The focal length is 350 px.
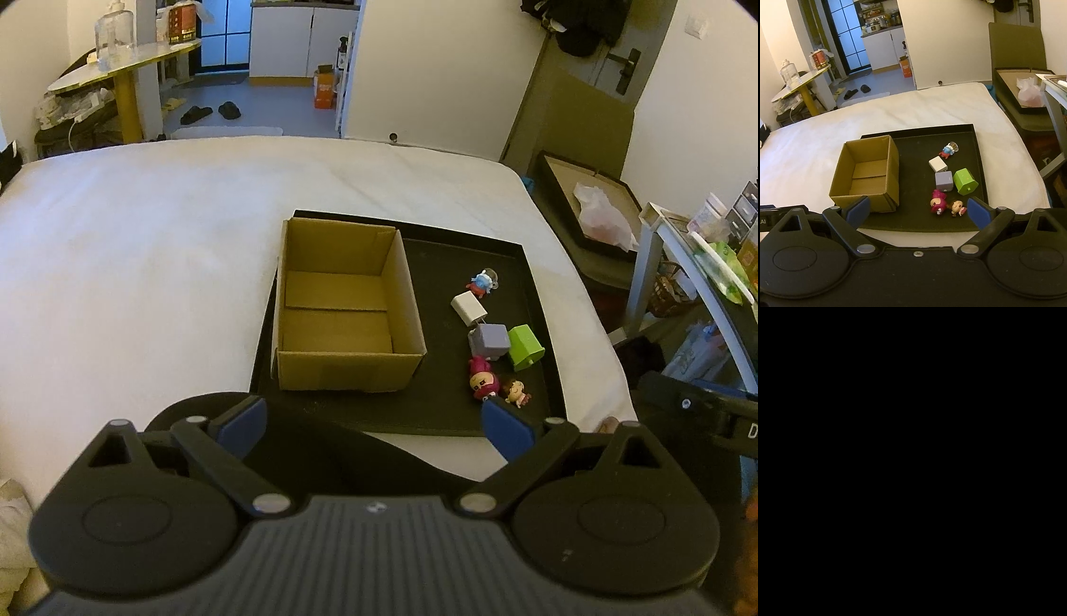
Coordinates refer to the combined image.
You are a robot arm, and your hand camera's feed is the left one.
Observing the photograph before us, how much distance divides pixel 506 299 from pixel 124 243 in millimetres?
677

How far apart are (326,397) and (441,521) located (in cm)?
35.9

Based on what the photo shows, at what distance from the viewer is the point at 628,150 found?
887 mm

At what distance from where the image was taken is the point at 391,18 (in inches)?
46.45

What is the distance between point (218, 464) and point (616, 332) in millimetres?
1027

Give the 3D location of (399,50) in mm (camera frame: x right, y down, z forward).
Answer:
(119, -1263, 1323)

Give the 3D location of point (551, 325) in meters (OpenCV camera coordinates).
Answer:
(0.297, 0.014, 0.540)

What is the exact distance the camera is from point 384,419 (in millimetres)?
400

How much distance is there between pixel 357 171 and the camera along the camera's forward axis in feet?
2.445

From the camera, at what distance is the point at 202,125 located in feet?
5.727

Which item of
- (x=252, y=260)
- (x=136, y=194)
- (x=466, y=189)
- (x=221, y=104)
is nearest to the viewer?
(x=252, y=260)

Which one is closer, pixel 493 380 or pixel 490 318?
pixel 493 380

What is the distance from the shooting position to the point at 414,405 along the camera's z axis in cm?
41.8

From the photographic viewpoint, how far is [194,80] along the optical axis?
7.634ft

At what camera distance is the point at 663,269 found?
65.2 cm

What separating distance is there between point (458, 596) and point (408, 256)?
1.830 feet

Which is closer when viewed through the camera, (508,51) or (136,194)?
(136,194)

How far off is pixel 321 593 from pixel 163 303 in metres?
0.506

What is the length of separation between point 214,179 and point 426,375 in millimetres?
579

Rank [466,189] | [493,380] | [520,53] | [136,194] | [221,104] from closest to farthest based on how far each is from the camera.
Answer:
1. [493,380]
2. [136,194]
3. [466,189]
4. [520,53]
5. [221,104]

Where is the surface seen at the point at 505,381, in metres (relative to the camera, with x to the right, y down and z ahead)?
(0.182, 0.090, 0.462)

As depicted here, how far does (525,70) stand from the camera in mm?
1378

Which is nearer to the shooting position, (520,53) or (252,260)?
(252,260)
